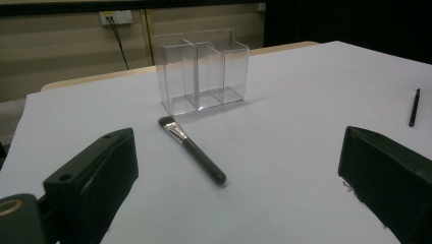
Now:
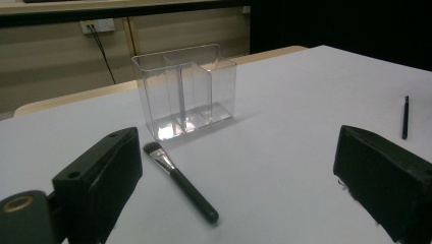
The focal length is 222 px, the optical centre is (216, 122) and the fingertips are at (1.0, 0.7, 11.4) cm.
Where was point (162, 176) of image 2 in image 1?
[175, 145]
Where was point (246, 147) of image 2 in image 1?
[254, 126]
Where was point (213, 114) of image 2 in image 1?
[225, 96]
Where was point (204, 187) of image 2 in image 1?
[213, 156]
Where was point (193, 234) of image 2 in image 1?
[201, 192]
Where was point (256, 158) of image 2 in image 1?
[264, 135]
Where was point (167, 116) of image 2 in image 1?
[182, 93]
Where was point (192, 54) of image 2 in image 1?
[208, 38]
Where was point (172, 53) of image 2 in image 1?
[190, 35]
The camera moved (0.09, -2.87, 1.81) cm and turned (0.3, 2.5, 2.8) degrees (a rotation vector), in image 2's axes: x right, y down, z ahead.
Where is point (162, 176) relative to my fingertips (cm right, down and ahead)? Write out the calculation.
Same point in image 1: (175, 145)
Lens distortion: small
Corrected for the turn = (175, 145) rotated by (-0.3, -2.5, -2.8) degrees = (166, 149)
Shift in y = 149 - 176 = -27 px
Pixels from centre = 149 - 122 = 27 px
Depth = (focal length * move down - pixels from centre * move ahead) / shift = (222 * (-2.87) - 27 * 1.81) / (-27) = (-637.14 - 48.87) / (-27) = -686.01 / (-27) = 25.4 cm
Right of the camera = (x - centre x) * depth / focal length = (162 - 216) * 25.4 / 222 = -6.2 cm
Down from the camera = (y - centre y) * depth / focal length = (176 - 122) * 25.4 / 222 = 6.2 cm
Offset = (right, down, depth) - fingertips = (-6.2, 6.2, 25.4) - (1.0, 0.7, 11.4) = (-7.2, 5.5, 14.0) cm
Would the fingertips close on that exact spot? no
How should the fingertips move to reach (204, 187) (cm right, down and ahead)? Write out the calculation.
Same point in image 1: (213, 156)
Lens distortion: small
Corrected for the turn = (213, 156) rotated by (-0.3, -2.5, -2.8) degrees = (205, 158)
Shift in y = 158 - 187 = -29 px
Pixels from centre = 158 - 122 = 36 px
Depth = (focal length * move down - pixels from centre * move ahead) / shift = (222 * (-2.87) - 36 * 1.81) / (-29) = (-637.14 - 65.16) / (-29) = -702.3 / (-29) = 24.2 cm
Right of the camera = (x - centre x) * depth / focal length = (204 - 216) * 24.2 / 222 = -1.3 cm
Down from the camera = (y - centre y) * depth / focal length = (187 - 122) * 24.2 / 222 = 7.1 cm
Offset = (right, down, depth) - fingertips = (-1.3, 7.1, 24.2) - (1.0, 0.7, 11.4) = (-2.3, 6.4, 12.8) cm
Would the fingertips close on that exact spot? no
